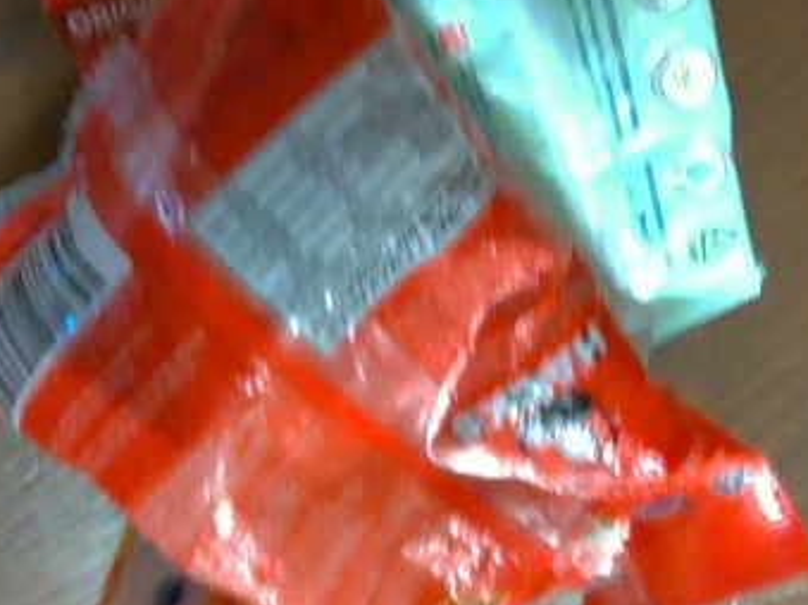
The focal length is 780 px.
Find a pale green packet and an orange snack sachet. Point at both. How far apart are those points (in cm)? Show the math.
Pale green packet: pixel (573, 44), depth ≈ 14.6 cm
Orange snack sachet: pixel (275, 317), depth ≈ 12.1 cm
Difference in the image plane ≈ 7.3 cm
Depth difference = 14.6 - 12.1 = 2.5 cm
Total distance = √(difference in the image plane² + depth difference²) = √(7.3² + 2.5²) = 7.7 cm
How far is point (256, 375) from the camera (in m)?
0.123
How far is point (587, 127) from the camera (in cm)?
15.4
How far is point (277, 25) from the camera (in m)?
0.115
